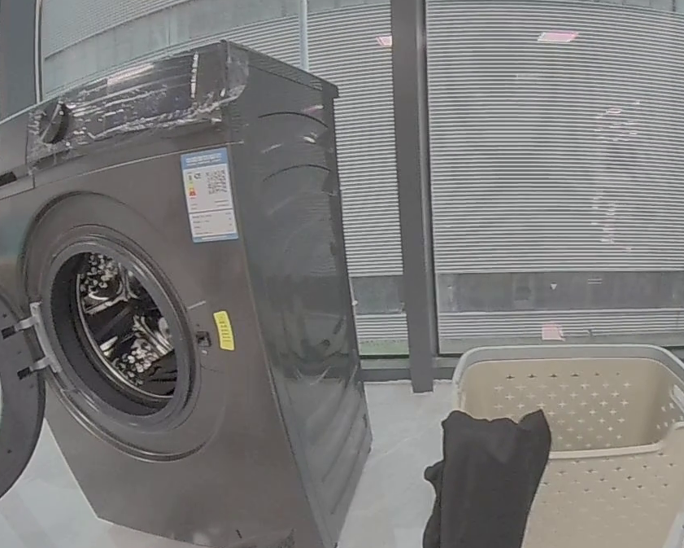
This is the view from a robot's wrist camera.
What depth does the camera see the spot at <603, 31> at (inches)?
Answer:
36 in.
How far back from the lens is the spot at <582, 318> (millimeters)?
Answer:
1167 mm.
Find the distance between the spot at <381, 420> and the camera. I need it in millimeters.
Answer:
1128 mm.
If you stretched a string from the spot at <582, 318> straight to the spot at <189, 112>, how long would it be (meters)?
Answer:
1.18 m.
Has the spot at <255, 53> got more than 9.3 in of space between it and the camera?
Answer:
Yes.
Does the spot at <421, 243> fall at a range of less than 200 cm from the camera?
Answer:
Yes.
